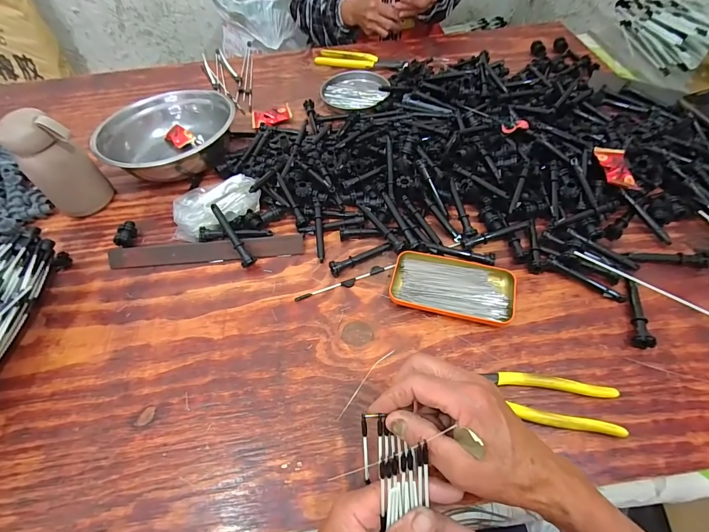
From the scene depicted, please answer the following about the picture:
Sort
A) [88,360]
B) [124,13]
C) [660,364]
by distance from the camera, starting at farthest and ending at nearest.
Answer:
[124,13]
[88,360]
[660,364]

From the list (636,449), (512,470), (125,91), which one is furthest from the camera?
(125,91)

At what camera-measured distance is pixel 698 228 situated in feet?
1.602

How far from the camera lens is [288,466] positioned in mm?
348

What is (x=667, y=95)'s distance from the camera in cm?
64.8

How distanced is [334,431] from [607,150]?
20.94 inches

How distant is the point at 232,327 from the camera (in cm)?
43.7

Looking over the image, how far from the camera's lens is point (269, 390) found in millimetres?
391

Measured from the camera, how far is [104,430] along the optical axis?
1.244 ft

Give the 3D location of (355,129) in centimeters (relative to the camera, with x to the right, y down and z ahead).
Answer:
(0.3, -23.6, 61.9)

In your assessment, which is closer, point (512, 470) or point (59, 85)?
point (512, 470)

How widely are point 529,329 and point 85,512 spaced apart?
0.489 metres

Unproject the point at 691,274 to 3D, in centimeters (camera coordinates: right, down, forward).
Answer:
(42.7, 1.1, 45.3)

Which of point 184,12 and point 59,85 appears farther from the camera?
point 184,12

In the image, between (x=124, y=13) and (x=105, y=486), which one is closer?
(x=105, y=486)

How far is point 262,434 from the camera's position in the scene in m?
0.365

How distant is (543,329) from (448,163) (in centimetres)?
27.2

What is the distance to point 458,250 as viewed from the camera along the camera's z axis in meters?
0.459

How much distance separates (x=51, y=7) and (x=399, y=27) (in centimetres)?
157.1

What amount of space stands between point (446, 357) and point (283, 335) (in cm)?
19.2

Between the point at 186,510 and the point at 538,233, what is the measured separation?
0.519 m

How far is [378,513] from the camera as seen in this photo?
0.868 feet

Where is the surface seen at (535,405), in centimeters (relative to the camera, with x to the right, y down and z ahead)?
(18.5, 14.2, 36.5)
